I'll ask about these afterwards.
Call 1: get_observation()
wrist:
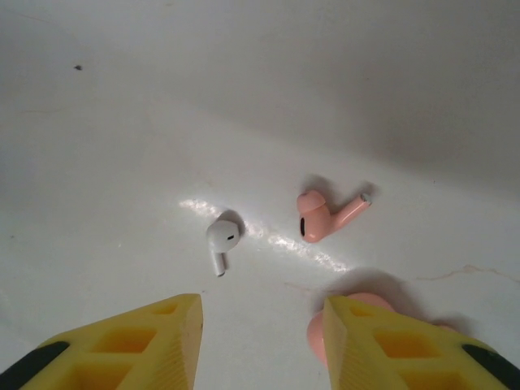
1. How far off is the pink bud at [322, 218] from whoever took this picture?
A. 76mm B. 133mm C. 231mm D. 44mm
B. 133mm
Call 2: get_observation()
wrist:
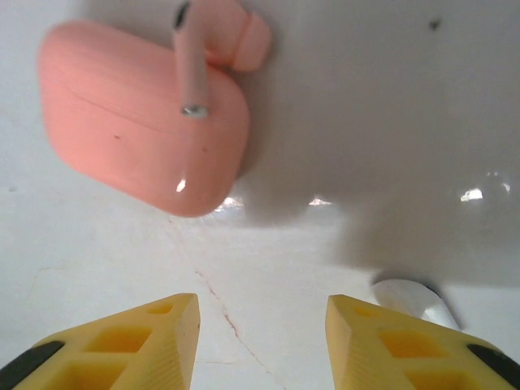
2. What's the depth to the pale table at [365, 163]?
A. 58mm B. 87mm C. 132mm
B. 87mm
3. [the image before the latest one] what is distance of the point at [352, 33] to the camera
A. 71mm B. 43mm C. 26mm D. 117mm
D. 117mm
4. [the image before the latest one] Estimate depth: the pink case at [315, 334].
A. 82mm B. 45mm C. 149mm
C. 149mm
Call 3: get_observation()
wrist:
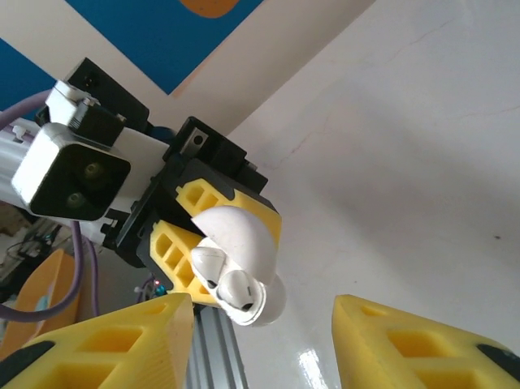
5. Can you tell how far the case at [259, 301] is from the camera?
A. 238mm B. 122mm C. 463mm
B. 122mm
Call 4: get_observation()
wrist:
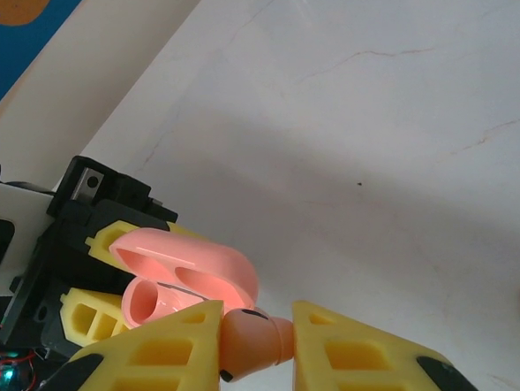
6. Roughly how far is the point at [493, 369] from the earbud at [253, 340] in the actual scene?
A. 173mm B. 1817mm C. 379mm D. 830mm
A. 173mm
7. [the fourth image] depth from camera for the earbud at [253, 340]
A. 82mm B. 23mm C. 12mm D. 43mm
A. 82mm
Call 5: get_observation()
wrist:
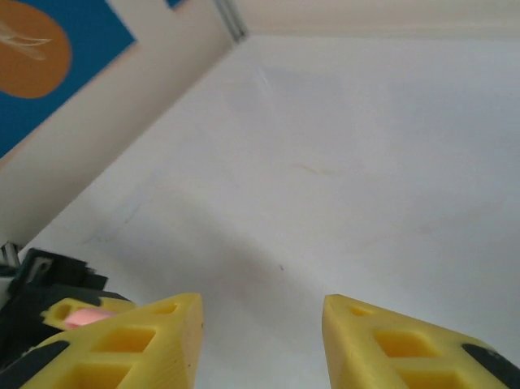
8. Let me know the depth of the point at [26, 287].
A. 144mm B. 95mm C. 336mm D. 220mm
D. 220mm
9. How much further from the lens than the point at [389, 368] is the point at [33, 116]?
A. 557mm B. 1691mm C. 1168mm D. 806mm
A. 557mm
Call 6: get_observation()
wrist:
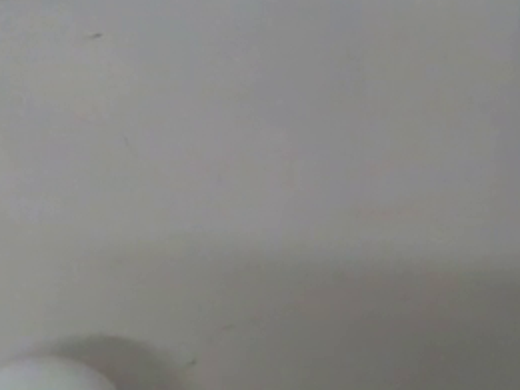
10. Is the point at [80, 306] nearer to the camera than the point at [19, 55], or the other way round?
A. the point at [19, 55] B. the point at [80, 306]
B. the point at [80, 306]
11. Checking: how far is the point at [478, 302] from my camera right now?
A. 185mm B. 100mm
A. 185mm
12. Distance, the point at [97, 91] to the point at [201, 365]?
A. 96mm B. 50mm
A. 96mm
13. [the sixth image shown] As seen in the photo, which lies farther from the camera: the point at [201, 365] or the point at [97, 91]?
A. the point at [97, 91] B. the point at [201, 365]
A. the point at [97, 91]
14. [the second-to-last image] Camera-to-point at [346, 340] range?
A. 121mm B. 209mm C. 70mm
C. 70mm
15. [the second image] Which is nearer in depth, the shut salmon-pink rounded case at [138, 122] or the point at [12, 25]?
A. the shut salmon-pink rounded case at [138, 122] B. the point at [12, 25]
A. the shut salmon-pink rounded case at [138, 122]
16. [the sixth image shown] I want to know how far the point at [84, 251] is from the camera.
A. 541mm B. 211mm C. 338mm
B. 211mm
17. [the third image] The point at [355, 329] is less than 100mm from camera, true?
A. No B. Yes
B. Yes
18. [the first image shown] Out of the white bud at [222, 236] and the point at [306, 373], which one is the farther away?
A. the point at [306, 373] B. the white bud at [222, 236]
A. the point at [306, 373]
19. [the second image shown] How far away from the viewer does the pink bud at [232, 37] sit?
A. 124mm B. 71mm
B. 71mm
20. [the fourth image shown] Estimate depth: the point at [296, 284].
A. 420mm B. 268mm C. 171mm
B. 268mm
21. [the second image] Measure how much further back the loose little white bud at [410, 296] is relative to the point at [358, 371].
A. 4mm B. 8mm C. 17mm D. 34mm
D. 34mm
